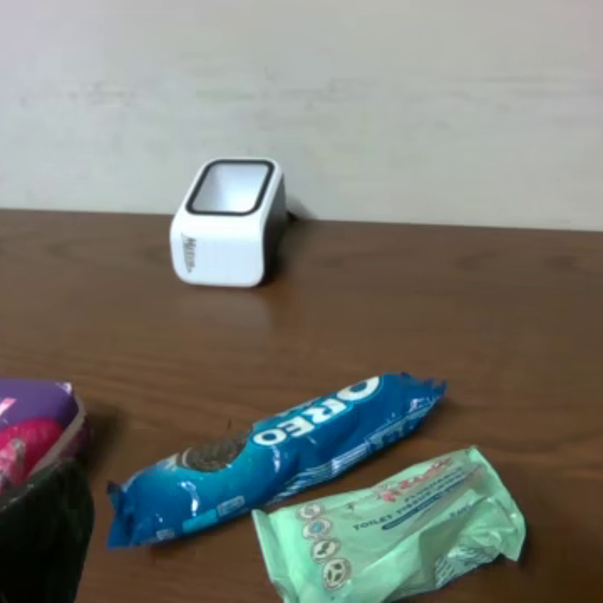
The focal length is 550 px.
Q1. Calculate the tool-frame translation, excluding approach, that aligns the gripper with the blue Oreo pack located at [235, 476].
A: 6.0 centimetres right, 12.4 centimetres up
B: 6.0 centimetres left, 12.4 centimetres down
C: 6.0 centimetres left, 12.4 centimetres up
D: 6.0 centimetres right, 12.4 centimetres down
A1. B: 6.0 centimetres left, 12.4 centimetres down

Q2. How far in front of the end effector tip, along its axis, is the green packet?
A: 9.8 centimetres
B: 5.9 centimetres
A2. A: 9.8 centimetres

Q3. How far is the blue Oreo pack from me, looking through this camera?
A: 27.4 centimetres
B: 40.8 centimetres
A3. A: 27.4 centimetres

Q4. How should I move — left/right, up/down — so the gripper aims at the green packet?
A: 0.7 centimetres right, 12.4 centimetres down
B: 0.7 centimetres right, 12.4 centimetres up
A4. A: 0.7 centimetres right, 12.4 centimetres down

